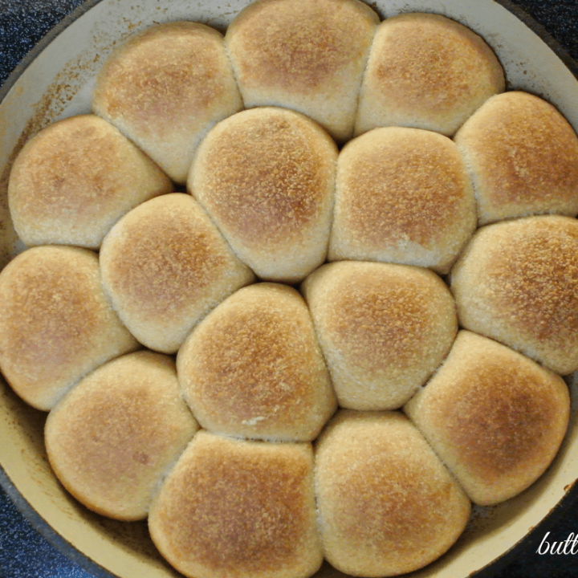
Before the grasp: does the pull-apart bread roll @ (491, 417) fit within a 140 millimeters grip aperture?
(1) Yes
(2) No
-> 1
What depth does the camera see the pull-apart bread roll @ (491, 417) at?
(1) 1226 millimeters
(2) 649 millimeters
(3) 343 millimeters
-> 3
